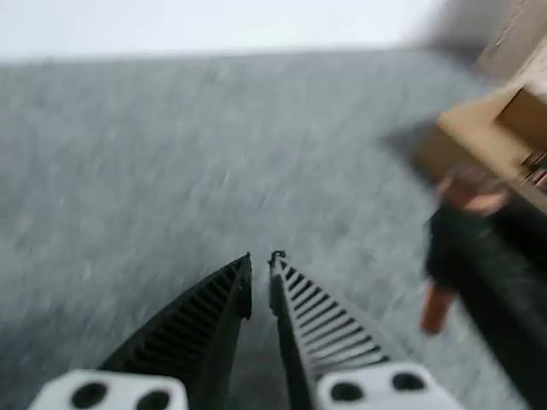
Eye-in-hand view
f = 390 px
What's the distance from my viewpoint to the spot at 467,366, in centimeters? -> Approximately 24.5 cm
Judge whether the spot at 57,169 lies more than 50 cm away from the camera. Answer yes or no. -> No
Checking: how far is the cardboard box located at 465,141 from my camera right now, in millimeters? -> Approximately 309 mm
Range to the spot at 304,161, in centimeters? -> Approximately 33.9 cm
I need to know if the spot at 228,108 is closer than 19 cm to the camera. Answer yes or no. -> No
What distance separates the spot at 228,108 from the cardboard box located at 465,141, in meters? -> Approximately 0.209 m
